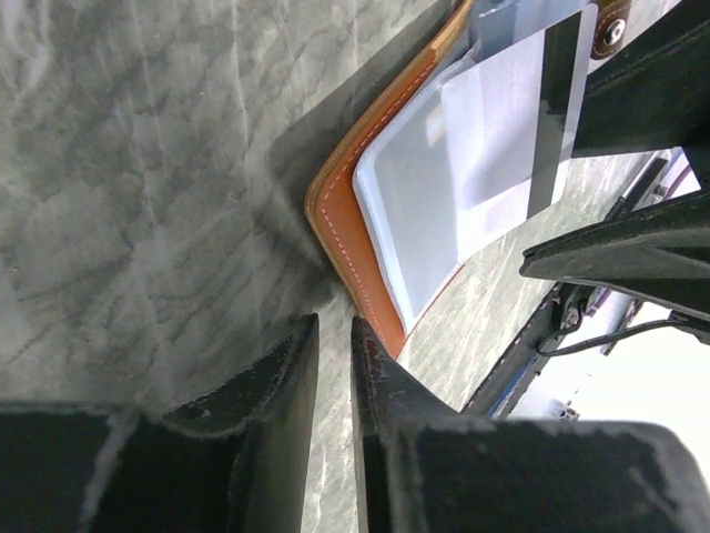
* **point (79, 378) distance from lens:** 10.1 centimeters
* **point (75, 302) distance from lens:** 9.3 centimeters
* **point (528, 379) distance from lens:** 43.9 centimeters
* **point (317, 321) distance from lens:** 14.1 centimeters
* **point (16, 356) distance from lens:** 8.9 centimeters
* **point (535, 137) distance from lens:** 16.7 centimeters
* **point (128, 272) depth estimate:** 9.9 centimeters
